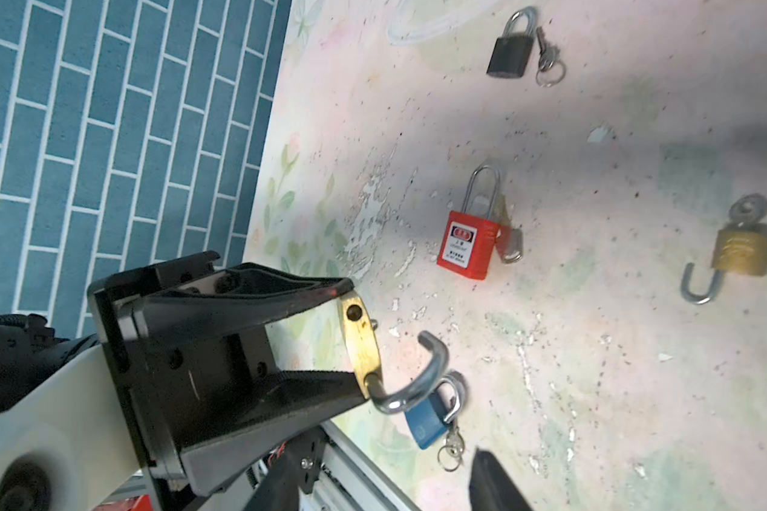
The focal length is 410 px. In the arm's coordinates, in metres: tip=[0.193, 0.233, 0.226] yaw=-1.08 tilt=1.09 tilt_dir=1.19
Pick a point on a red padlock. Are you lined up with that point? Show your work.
Red padlock: pixel (470, 231)
Going straight down, the gripper lands at: (676, 408)
Error right in the picture ≈ -0.111 m
Error up in the picture ≈ 0.117 m
Picture right, in the arm's axes = (cos(yaw), sin(yaw)) = (cos(-1.08), sin(-1.08)) = (0.471, -0.882)
Picture up, in the arm's axes = (-sin(yaw), cos(yaw)) = (0.882, 0.471)
Move = error right × picture right + error up × picture up = -0.111 × (0.471, -0.882) + 0.117 × (0.882, 0.471) = (0.051, 0.153) m
Target = tip + move = (0.193, 0.233) + (0.051, 0.153) = (0.244, 0.386) m
Distance to move = √(0.051² + 0.153²) = 0.161 m
Lined up (within 0.02 m)? 0.161 ≥ 0.02, so no
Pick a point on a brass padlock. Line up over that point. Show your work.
Brass padlock: pixel (744, 244)
Going straight down, the gripper lands at: (676, 408)
Error right in the picture ≈ 0.045 m
Error up in the picture ≈ 0.077 m
Picture right, in the arm's axes = (cos(yaw), sin(yaw)) = (cos(-1.08), sin(-1.08)) = (0.471, -0.882)
Picture up, in the arm's axes = (-sin(yaw), cos(yaw)) = (0.882, 0.471)
Move = error right × picture right + error up × picture up = 0.045 × (0.471, -0.882) + 0.077 × (0.882, 0.471) = (0.089, -0.003) m
Target = tip + move = (0.193, 0.233) + (0.089, -0.003) = (0.282, 0.230) m
Distance to move = √(0.089² + (-0.003)²) = 0.089 m
Already lined up (within 0.02 m)? 0.089 ≥ 0.02, so no
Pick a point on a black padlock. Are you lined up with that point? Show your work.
Black padlock: pixel (515, 45)
Going straight down, the gripper lands at: (676, 408)
Error right in the picture ≈ -0.060 m
Error up in the picture ≈ 0.252 m
Picture right, in the arm's axes = (cos(yaw), sin(yaw)) = (cos(-1.08), sin(-1.08)) = (0.471, -0.882)
Picture up, in the arm's axes = (-sin(yaw), cos(yaw)) = (0.882, 0.471)
Move = error right × picture right + error up × picture up = -0.060 × (0.471, -0.882) + 0.252 × (0.882, 0.471) = (0.194, 0.172) m
Target = tip + move = (0.193, 0.233) + (0.194, 0.172) = (0.387, 0.405) m
Distance to move = √(0.194² + 0.172²) = 0.259 m
Lined up (within 0.02 m)? 0.259 ≥ 0.02, so no
